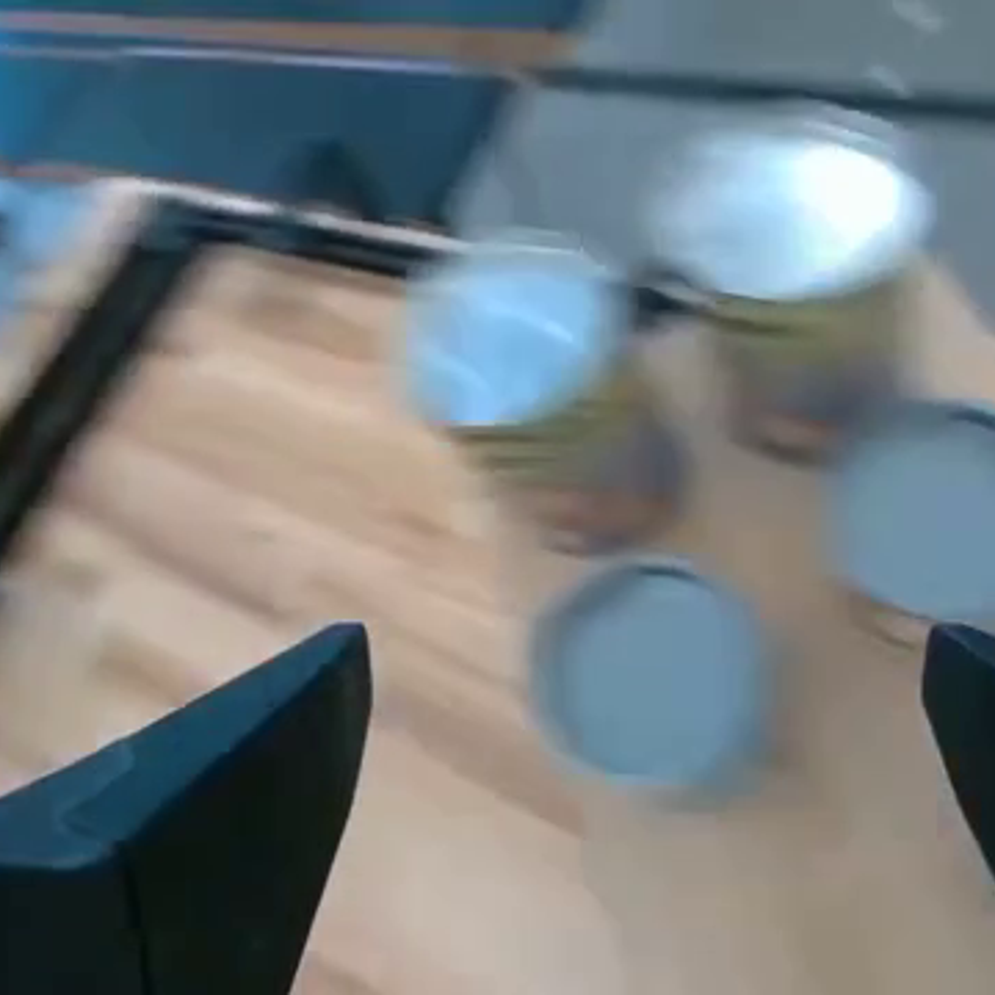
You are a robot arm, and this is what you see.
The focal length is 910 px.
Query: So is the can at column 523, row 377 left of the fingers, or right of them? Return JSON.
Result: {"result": "left"}
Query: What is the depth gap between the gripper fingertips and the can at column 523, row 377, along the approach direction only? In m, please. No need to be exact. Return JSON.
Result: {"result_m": 0.15}
